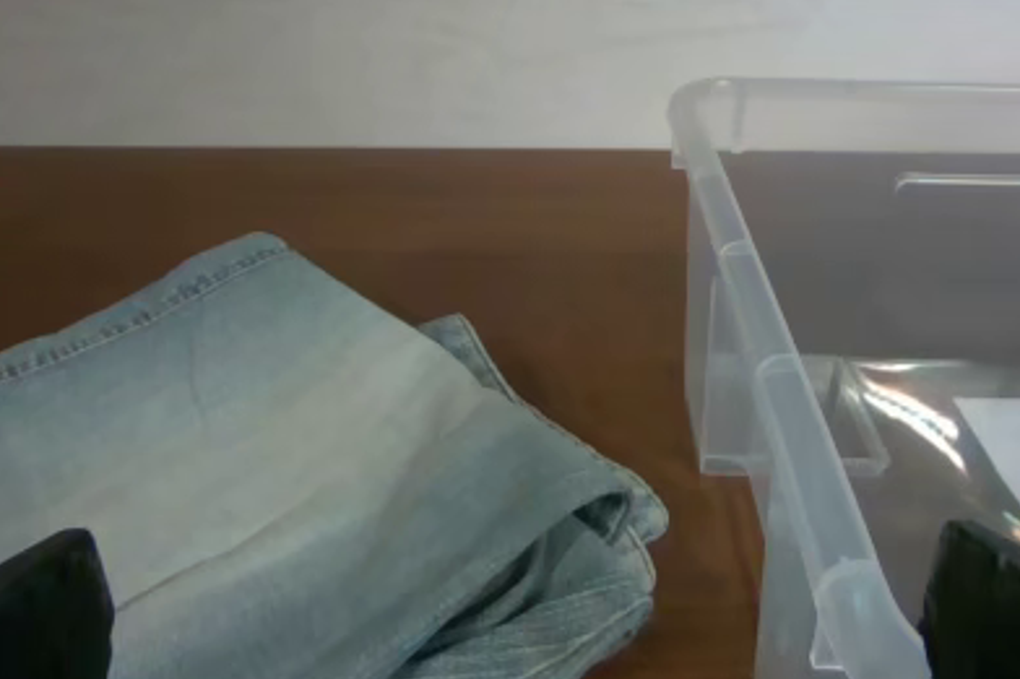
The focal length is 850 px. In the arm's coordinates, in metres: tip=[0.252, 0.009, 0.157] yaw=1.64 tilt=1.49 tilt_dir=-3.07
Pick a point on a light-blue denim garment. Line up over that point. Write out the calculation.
Light-blue denim garment: pixel (381, 578)
Going straight down, the gripper lands: below the image
Error right in the image ≈ -0.040 m
Error up in the image ≈ 0.099 m
Image right, in the arm's axes = (cos(yaw), sin(yaw)) = (cos(1.64), sin(1.64)) = (-0.069, 0.998)
Image up, in the arm's axes = (-sin(yaw), cos(yaw)) = (-0.998, -0.069)
Move = error right * image right + error up * image up = -0.040 * (-0.069, 0.998) + 0.099 * (-0.998, -0.069) = (-0.096, -0.047) m
New position = tip + move = (0.252, 0.009) + (-0.096, -0.047) = (0.156, -0.038) m
Distance to move = sqrt((-0.096)^2 + (-0.047)^2) = 0.107 m
Lined up already (within 0.02 m)? 0.107 >= 0.02, so no
